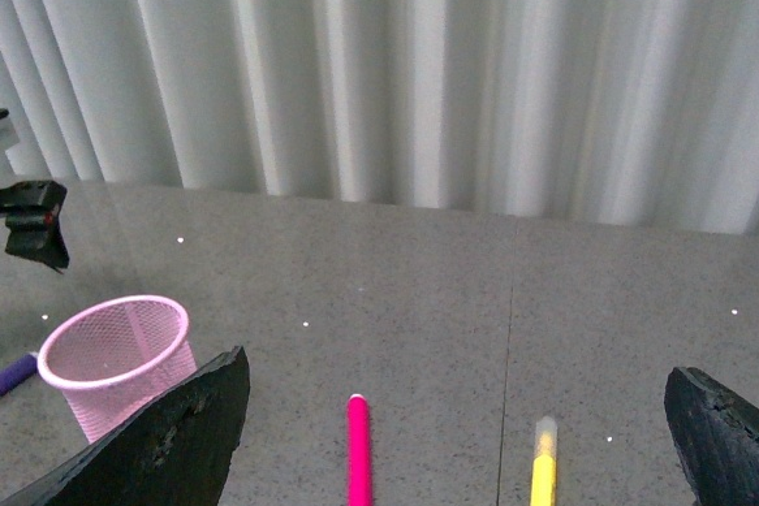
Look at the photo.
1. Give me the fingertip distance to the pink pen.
10.4 inches
